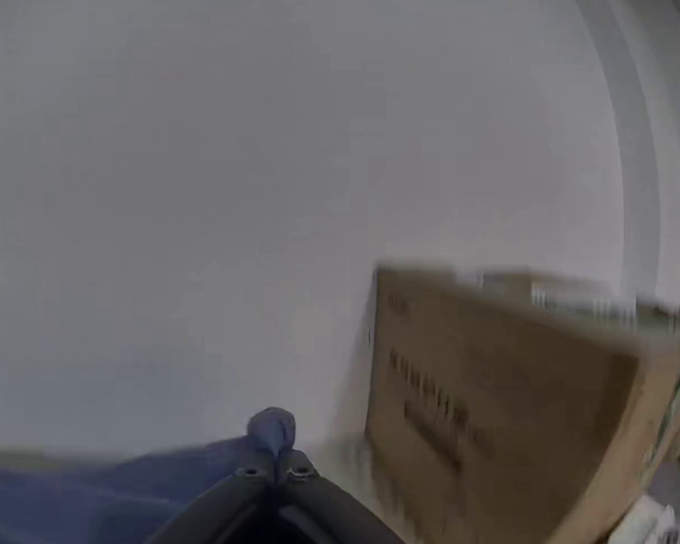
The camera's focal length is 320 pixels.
Tell me the distance between the camera and the surface at (x=232, y=51). Roughly is fine. Say it as you would aloud.
Answer: Sixty centimetres.
Kindly provide the distance between the surface at (x=174, y=391) and the surface at (x=232, y=51). Roughly is fine. Say it as you would aloud.
Answer: Eighty-one centimetres.
Could you estimate how far the surface at (x=355, y=391) is from the camera? Roughly is fine. Say it as you would aloud.
Answer: Seventy-nine centimetres.
I want to know how far the surface at (x=356, y=365) is from the camera. Roughly is fine. Say it as you would aloud.
Answer: Seventy-eight centimetres.
